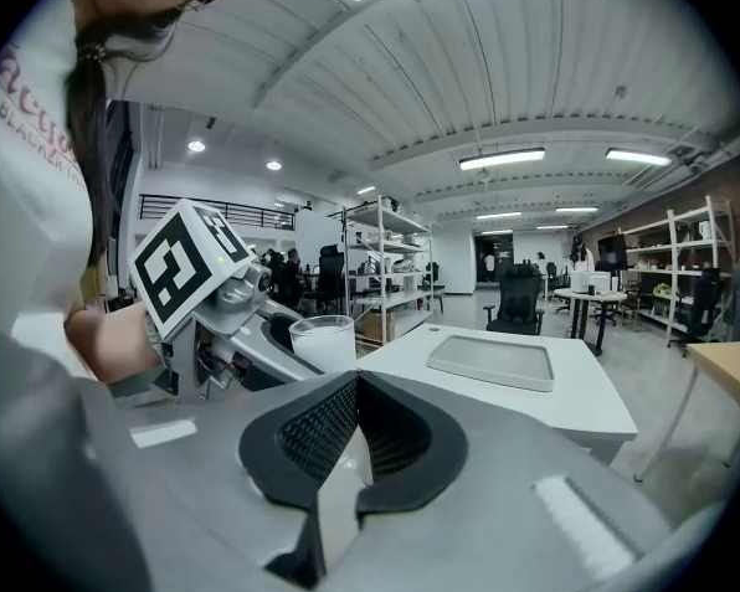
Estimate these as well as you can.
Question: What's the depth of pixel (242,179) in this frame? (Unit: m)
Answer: It's 4.699 m away.

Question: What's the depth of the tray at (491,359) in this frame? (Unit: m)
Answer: It's 0.446 m away.

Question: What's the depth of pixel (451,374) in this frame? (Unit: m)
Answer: It's 0.428 m away.

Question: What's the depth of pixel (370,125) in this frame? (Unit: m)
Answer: It's 1.502 m away.

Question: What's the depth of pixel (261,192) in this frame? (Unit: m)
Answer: It's 5.388 m away.

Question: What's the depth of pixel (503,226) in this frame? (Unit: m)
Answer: It's 4.476 m away.

